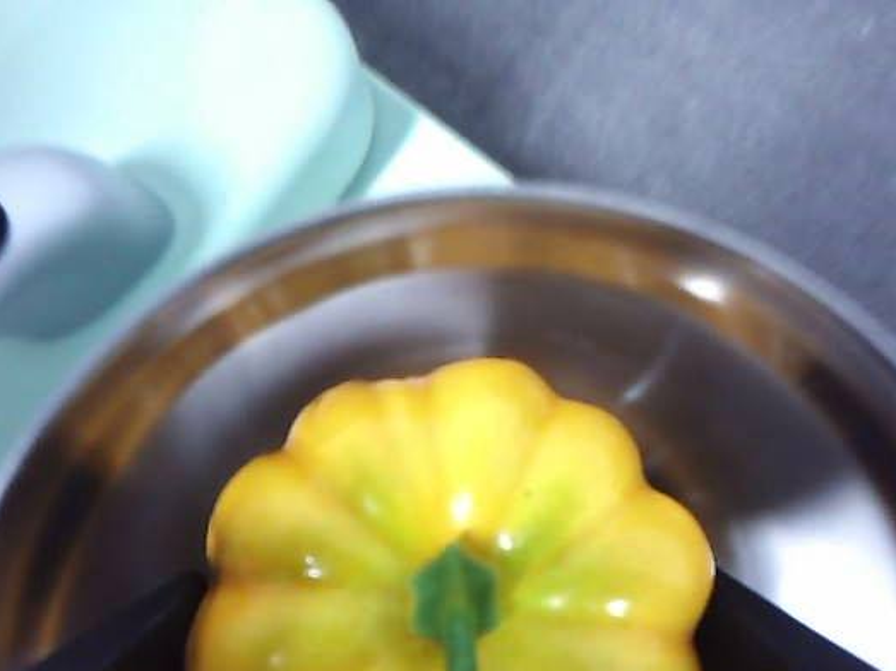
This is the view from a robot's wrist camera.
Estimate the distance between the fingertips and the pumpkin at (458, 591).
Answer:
Around 37 mm to the pumpkin at (458, 591).
